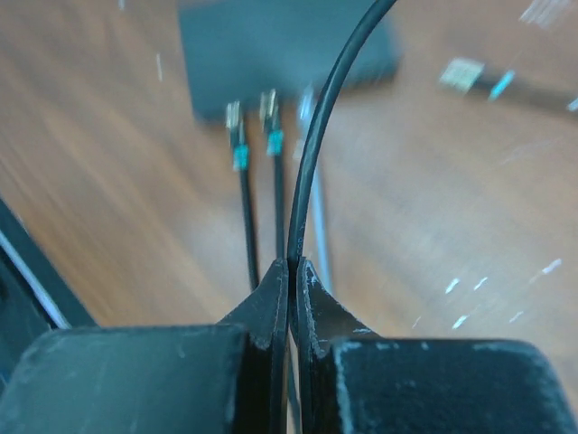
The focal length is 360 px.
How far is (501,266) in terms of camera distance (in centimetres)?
25.2

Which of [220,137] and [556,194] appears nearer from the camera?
[556,194]

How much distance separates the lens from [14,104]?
34.6cm

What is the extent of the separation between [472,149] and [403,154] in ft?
0.165

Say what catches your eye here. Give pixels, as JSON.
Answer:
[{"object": "black cable", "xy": [318, 145]}]

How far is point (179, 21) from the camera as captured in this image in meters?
0.290

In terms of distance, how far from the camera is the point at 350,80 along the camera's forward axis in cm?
26.2

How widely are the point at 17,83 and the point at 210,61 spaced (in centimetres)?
21.8

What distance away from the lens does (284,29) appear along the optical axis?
0.893 feet

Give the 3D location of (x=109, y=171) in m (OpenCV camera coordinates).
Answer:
(-0.169, -0.046, 0.320)

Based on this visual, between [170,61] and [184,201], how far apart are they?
12.8 centimetres

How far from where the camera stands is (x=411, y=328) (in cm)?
26.0

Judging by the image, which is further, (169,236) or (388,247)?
(169,236)

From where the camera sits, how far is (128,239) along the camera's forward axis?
310mm

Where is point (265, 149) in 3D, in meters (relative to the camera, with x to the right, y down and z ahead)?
(-0.026, -0.060, 0.293)

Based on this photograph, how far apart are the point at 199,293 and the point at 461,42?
28.7 cm

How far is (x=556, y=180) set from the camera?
25.0 cm

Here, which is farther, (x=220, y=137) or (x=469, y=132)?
(x=220, y=137)
